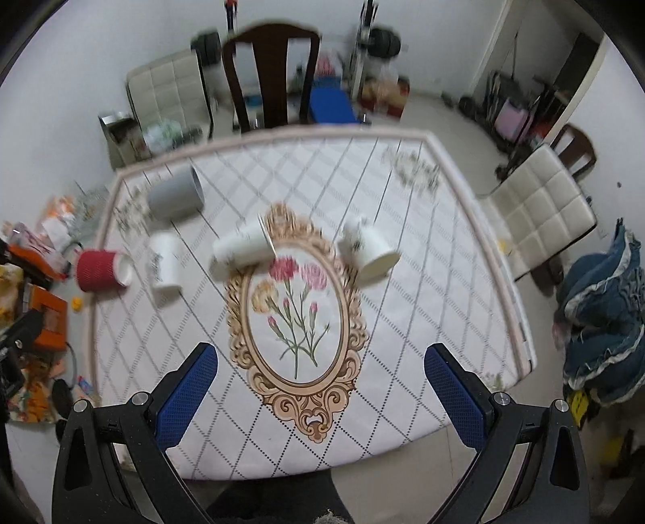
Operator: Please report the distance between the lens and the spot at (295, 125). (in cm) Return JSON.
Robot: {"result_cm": 113}
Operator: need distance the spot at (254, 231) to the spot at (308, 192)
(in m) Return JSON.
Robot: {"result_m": 0.17}
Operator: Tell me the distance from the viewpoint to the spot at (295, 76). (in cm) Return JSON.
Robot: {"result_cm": 159}
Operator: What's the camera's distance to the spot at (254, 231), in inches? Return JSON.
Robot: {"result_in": 14}
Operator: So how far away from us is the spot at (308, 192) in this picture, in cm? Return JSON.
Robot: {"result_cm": 48}
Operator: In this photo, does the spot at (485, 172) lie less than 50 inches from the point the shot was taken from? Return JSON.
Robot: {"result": false}
